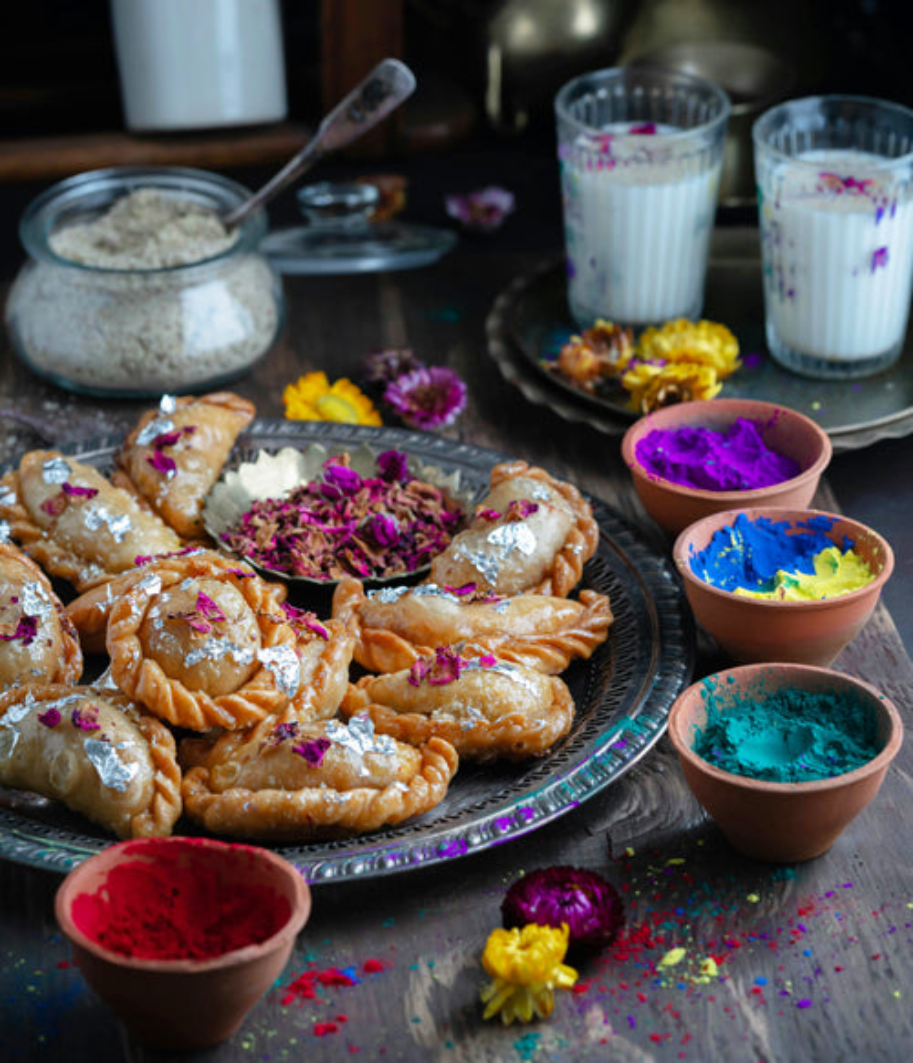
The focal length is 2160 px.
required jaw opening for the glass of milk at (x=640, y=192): 7 centimetres.
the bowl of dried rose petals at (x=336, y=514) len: 10 centimetres.
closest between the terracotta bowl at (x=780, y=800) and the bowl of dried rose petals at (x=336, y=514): The terracotta bowl.
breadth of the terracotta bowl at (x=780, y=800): 7 centimetres.
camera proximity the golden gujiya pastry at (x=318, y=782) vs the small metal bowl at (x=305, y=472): The golden gujiya pastry.
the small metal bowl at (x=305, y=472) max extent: 10 centimetres.
